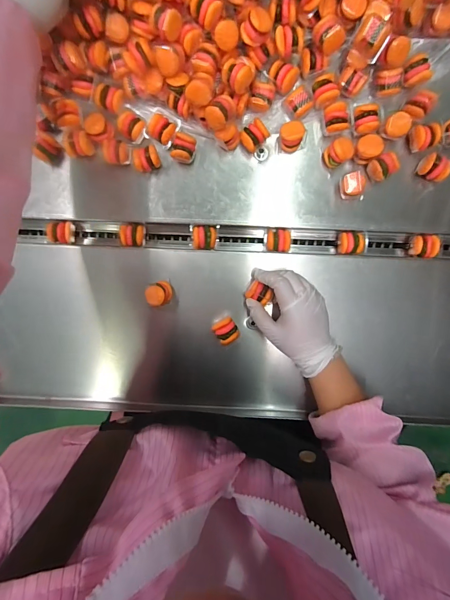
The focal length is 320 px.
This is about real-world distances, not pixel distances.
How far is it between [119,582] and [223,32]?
0.487 m

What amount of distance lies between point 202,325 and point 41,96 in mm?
359

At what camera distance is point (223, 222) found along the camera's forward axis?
0.444m

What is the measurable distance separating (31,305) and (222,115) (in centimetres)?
36.2

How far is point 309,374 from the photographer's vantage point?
16.11 inches

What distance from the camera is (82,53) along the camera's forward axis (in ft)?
1.293

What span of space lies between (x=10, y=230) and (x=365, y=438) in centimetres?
43.4

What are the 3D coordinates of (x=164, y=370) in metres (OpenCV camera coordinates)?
(-0.093, 0.108, 0.494)

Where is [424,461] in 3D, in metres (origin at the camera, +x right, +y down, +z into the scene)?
(0.235, 0.191, 0.380)

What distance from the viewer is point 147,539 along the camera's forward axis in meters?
0.169

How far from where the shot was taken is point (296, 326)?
0.399 meters

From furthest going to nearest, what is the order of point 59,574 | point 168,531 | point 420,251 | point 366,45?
point 420,251, point 366,45, point 168,531, point 59,574

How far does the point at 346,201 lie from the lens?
43.5cm

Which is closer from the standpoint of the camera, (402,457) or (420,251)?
(402,457)

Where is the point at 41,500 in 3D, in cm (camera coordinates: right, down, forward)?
(-10.6, 11.6, 18.6)

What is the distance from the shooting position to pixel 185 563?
0.174 meters

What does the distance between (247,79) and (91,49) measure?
0.643ft

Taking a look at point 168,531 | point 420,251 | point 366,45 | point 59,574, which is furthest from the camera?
point 420,251

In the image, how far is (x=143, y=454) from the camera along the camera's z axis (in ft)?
0.853

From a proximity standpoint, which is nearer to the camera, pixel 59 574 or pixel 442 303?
pixel 59 574

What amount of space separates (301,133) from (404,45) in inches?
5.72

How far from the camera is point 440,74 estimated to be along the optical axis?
0.409m

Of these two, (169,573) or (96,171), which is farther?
(96,171)
